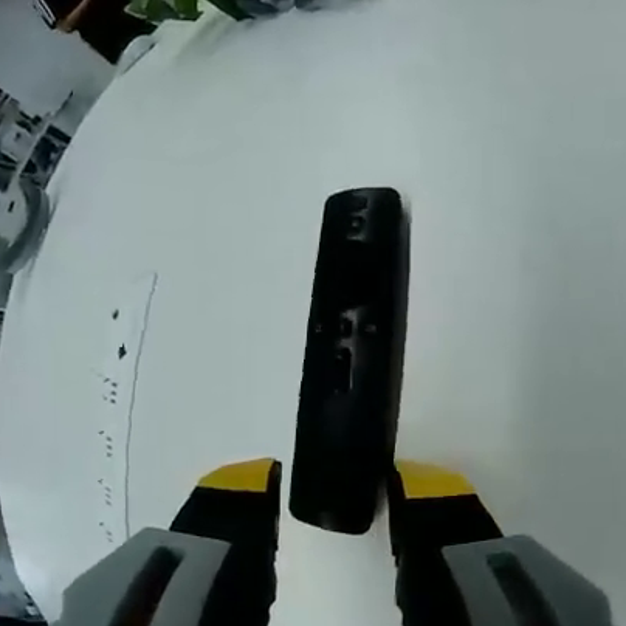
- Would you mind estimating how wide the long black rectangular remote control is? Measure in cm. Round it.
- 4 centimetres
- Find the distance between the long black rectangular remote control at (349, 358) and the large white round table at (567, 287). Measure in cm. Round it.
- 10 centimetres
- Checking: how far is the large white round table from my camera right now? Measure in cm. Round it.
- 12 centimetres
